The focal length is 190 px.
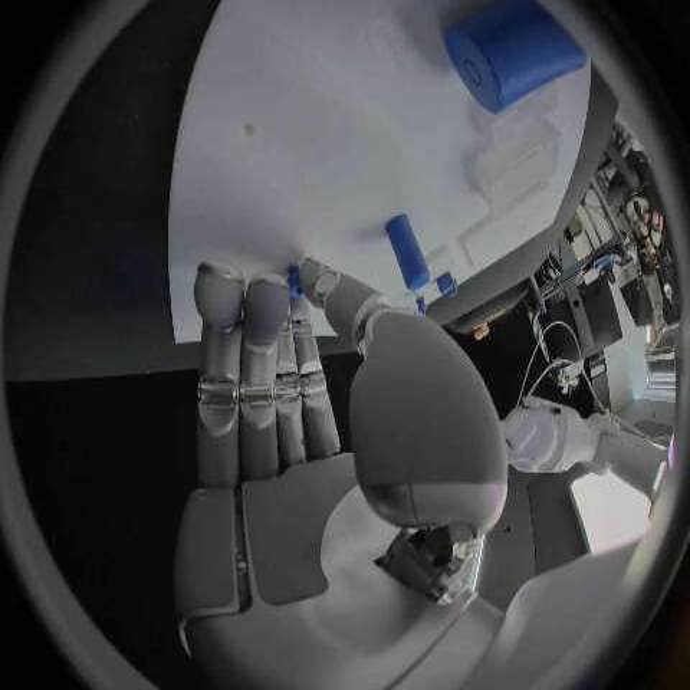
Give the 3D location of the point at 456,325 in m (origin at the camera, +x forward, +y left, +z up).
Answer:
(1.270, -0.864, 0.109)

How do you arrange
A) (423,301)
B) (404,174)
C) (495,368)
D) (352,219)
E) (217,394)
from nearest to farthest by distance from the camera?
(217,394) < (404,174) < (352,219) < (423,301) < (495,368)

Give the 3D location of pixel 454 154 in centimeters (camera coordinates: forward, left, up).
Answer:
(8.6, -7.3, 9.5)

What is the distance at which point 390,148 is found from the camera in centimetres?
8.1

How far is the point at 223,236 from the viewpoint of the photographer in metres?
0.096

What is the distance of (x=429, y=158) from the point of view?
3.48 inches

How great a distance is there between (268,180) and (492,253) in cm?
30.2

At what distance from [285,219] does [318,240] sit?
0.103 feet

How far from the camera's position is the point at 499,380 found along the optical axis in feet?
6.939

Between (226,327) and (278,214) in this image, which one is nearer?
(226,327)

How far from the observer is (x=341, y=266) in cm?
16.8

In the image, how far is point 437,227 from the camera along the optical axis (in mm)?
151

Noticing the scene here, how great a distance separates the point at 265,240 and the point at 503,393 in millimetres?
3097

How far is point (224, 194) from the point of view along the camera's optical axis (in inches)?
2.96

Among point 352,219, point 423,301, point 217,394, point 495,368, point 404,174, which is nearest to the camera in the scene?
point 217,394

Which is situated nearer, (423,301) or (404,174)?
(404,174)

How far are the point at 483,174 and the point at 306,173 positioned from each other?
12.9cm

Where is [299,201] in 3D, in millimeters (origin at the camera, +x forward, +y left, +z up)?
(98, 22, 65)

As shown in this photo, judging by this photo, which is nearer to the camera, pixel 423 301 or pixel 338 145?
pixel 338 145

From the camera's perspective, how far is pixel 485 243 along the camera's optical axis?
18.9 cm

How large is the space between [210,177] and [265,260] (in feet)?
0.218

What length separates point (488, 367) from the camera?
7.342 ft

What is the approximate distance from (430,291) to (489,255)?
0.345 feet
